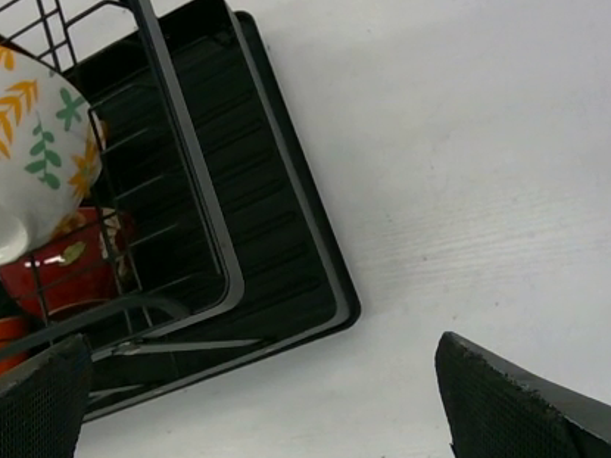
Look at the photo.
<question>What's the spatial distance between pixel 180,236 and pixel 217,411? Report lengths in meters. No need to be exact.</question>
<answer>0.16m.</answer>
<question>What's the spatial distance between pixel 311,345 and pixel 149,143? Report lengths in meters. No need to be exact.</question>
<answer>0.24m.</answer>
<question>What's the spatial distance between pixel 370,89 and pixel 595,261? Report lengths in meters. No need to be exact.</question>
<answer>0.24m.</answer>
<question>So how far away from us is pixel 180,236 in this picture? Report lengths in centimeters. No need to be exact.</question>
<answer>52cm.</answer>
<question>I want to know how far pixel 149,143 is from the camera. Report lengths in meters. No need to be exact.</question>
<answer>0.55m.</answer>
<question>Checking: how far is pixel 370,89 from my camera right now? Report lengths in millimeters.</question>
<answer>530mm.</answer>
